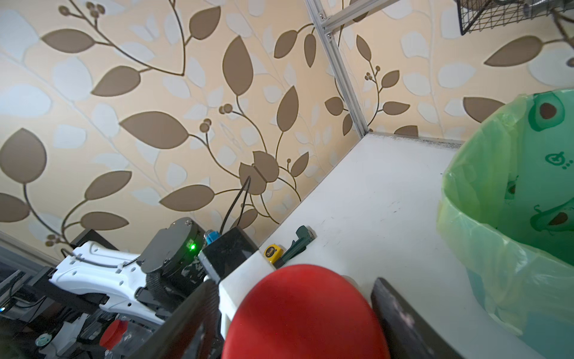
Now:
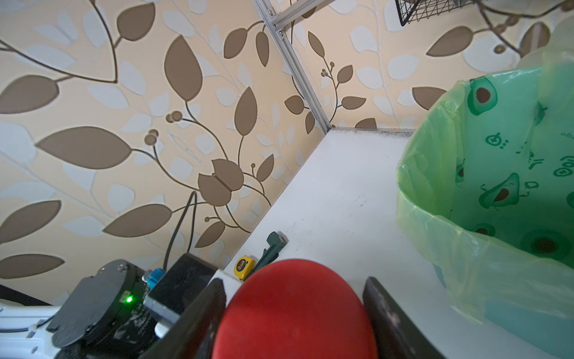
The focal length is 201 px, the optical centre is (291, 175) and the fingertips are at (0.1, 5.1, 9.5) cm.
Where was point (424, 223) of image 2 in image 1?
[468, 230]
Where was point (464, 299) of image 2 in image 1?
[504, 307]
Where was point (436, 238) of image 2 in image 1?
[480, 246]
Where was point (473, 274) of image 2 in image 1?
[517, 283]
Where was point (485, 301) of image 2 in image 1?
[527, 312]
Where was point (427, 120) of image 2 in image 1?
[480, 132]
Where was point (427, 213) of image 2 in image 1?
[472, 220]
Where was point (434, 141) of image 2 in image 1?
[486, 153]
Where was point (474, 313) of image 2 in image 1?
[514, 322]
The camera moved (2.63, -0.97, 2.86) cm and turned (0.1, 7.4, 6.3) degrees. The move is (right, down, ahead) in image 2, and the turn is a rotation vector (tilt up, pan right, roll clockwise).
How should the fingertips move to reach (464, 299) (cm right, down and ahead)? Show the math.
Same point in image 1: (504, 307)
Lens distortion: small
With the camera's turn undone = (504, 307) rotated by (-0.1, -7.4, -6.3) degrees = (467, 272)
Shift in y = 272 - 299 = -27 px
Pixels from centre = 272 - 175 = 97 px
Depth = (focal length × move down - pixels from centre × move ahead) / shift = (201 × (-0.97) - 97 × 2.86) / (-27) = (-194.97 - 277.42) / (-27) = -472.39 / (-27) = 17.5 cm
Right of the camera ≈ 15.0 cm
Down from the camera ≈ 10.1 cm
Offset = (right, down, depth) - fingertips = (15.0, 10.1, 17.5) - (0.1, 5.1, 9.5) = (14.9, 5.0, 8.0) cm
Between the fingers? no
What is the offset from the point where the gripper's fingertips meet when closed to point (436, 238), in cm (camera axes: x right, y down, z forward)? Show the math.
Same point in image 1: (480, 246)
Lens distortion: small
With the camera's turn undone = (480, 246) rotated by (-0.1, -7.4, -6.3) degrees = (442, 221)
Shift in y = 221 - 238 = -17 px
Pixels from centre = 221 - 175 = 46 px
Depth = (focal length × move down - pixels from centre × move ahead) / shift = (201 × (-0.97) - 46 × 2.86) / (-17) = (-194.97 - 131.56) / (-17) = -326.53 / (-17) = 19.2 cm
Right of the camera ≈ 13.8 cm
Down from the camera ≈ 5.6 cm
Offset = (right, down, depth) - fingertips = (13.8, 5.6, 19.2) - (0.1, 5.1, 9.5) = (13.7, 0.5, 9.7) cm
Between the fingers? no
